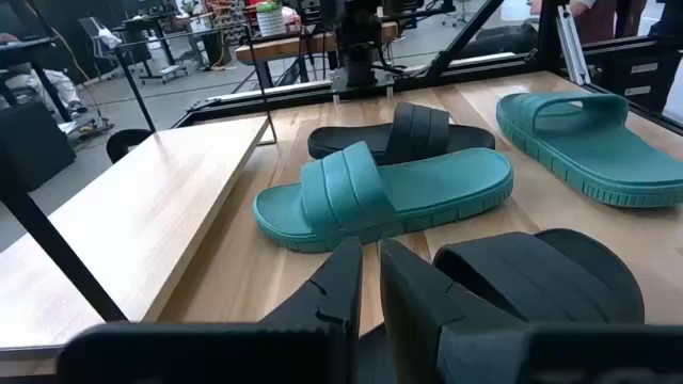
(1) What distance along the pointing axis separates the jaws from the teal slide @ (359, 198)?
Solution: 18.7 centimeters
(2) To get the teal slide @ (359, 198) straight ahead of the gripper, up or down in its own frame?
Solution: down
